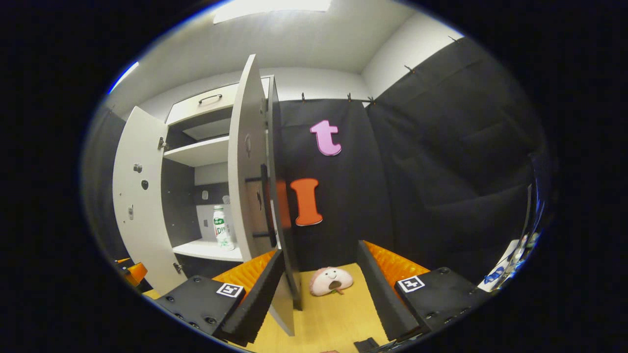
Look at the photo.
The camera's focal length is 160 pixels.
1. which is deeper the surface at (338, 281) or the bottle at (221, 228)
The surface at (338, 281).
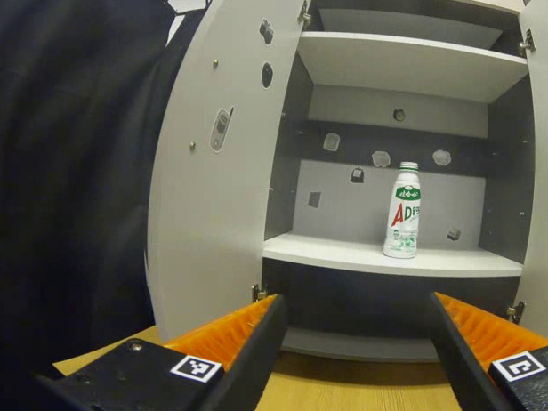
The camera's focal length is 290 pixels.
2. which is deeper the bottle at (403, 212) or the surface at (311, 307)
The surface at (311, 307).
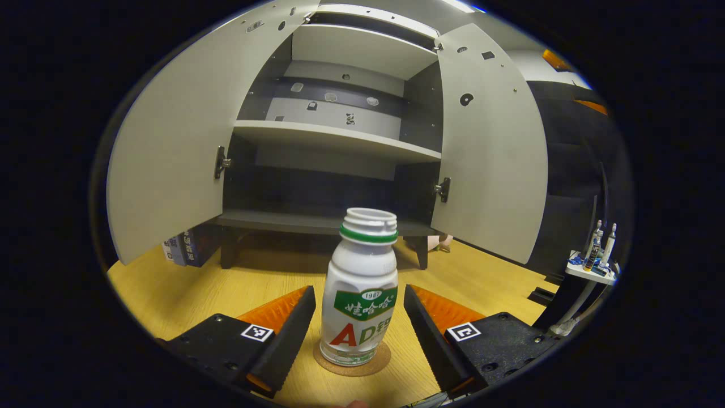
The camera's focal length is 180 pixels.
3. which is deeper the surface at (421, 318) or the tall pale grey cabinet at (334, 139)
The tall pale grey cabinet at (334, 139).
